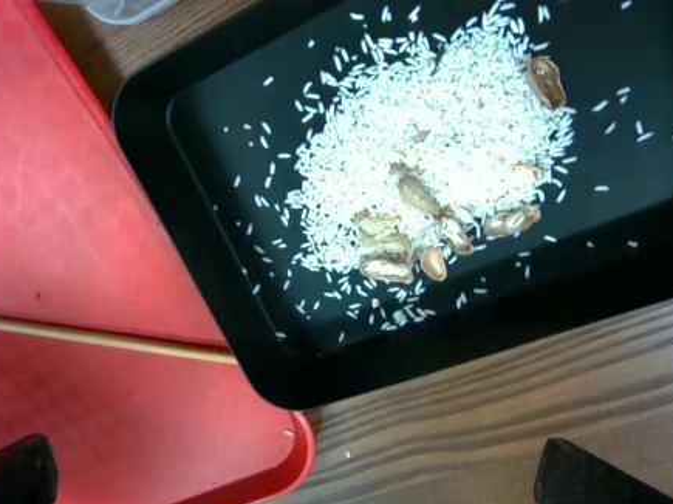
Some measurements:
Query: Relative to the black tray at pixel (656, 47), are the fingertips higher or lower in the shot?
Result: Lower
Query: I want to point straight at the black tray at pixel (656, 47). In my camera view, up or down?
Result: Up
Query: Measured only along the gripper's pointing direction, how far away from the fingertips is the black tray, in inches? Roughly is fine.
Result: 7 inches
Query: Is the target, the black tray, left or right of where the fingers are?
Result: Right
